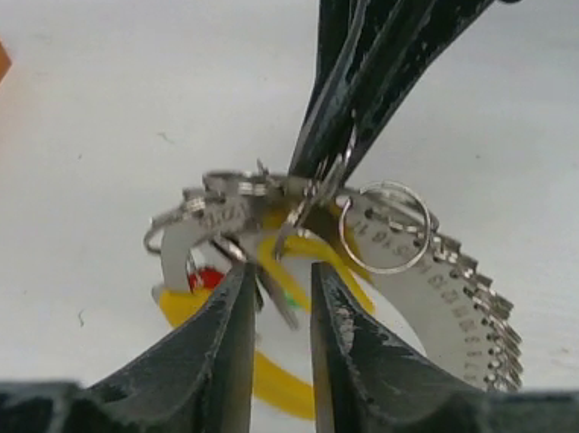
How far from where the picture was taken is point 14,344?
0.308m

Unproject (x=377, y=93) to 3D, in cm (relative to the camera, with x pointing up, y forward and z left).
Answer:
(2.7, 13.0, -1.9)

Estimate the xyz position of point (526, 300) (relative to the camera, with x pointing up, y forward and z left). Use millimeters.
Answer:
(-41, 292, -117)

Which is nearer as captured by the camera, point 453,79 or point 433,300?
point 433,300

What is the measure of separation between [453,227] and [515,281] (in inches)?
1.74

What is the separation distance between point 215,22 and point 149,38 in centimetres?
5.4

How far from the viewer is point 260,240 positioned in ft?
0.494

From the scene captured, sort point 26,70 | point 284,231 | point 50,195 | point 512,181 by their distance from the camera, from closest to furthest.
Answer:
point 284,231
point 512,181
point 50,195
point 26,70

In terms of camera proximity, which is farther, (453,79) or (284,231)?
(453,79)

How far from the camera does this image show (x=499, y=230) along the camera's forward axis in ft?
1.046

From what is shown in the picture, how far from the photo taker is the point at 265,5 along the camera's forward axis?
0.477 metres

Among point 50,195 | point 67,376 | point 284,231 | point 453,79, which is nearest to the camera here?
point 284,231

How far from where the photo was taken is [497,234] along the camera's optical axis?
12.50 inches

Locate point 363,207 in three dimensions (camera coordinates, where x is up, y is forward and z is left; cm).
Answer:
(0.2, 14.5, -1.8)

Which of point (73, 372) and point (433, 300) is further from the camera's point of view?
point (73, 372)

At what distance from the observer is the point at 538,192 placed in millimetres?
332

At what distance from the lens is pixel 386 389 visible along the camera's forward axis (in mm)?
75

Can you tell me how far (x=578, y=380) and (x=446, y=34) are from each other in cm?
20.6

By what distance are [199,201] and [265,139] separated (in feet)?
0.787

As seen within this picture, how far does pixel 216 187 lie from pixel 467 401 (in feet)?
0.363

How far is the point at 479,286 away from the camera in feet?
0.517

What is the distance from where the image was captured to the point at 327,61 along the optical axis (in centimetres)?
15.6

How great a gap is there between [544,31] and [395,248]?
1.122ft
